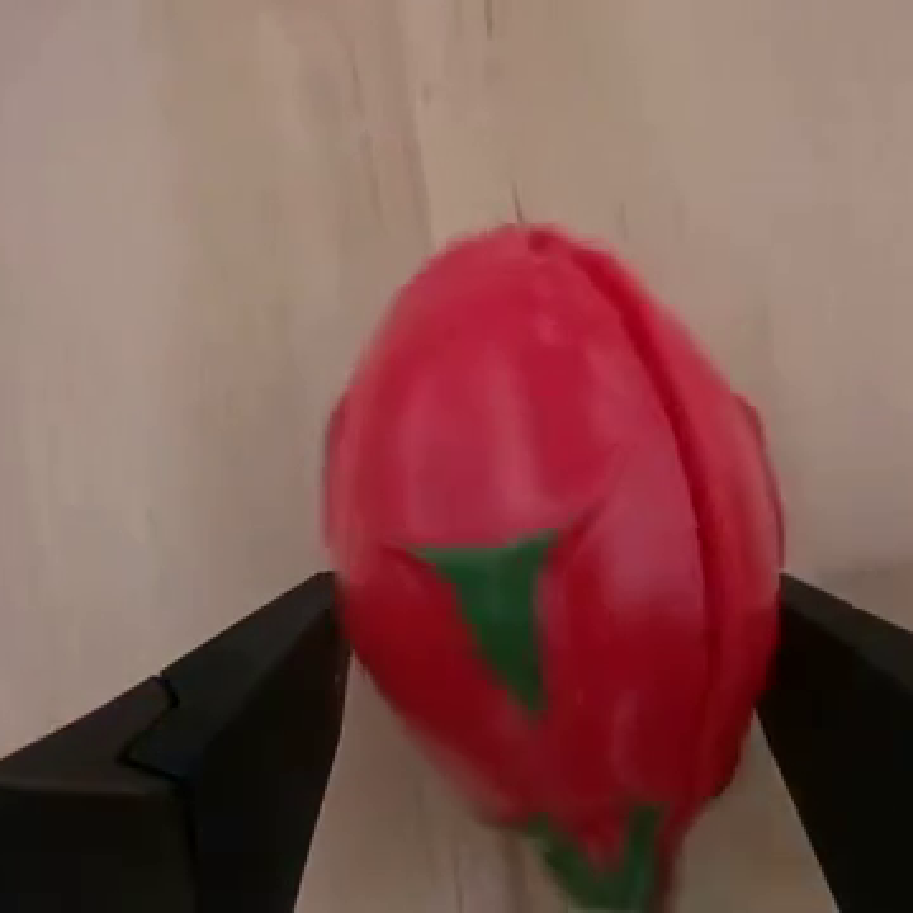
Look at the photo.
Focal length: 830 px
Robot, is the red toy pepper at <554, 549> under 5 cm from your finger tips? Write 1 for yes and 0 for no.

1

